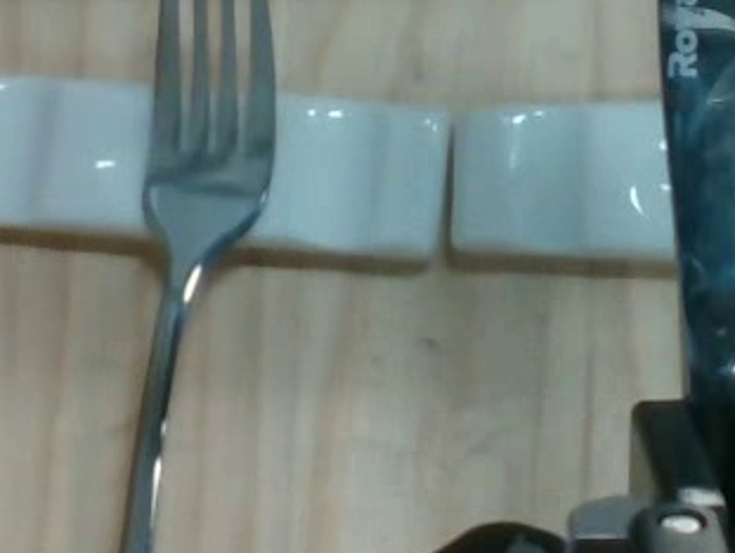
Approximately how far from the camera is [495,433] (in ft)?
0.944

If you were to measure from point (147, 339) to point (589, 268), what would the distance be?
93 mm

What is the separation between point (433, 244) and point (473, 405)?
34 mm

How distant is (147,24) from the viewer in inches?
12.27

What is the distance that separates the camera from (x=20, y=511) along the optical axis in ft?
0.990

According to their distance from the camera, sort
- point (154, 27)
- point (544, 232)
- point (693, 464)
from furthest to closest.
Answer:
point (154, 27)
point (544, 232)
point (693, 464)

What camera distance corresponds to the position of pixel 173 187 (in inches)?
11.63

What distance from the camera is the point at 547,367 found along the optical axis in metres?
0.288

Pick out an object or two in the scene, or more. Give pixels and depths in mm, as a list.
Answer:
- steel fork (202, 166): 296 mm
- steel table knife (726, 60): 172 mm

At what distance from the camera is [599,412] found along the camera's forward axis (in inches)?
11.22

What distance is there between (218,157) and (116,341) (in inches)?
1.74

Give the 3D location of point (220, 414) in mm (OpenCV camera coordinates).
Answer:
(-30, 28, 298)

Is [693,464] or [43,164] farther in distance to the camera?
[43,164]

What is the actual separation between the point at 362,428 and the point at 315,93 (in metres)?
0.071

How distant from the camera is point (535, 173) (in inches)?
11.30

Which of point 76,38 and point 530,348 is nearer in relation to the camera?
point 530,348

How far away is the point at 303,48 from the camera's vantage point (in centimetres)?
30.5

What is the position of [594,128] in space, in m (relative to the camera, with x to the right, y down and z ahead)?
(0.046, -0.030, 0.286)
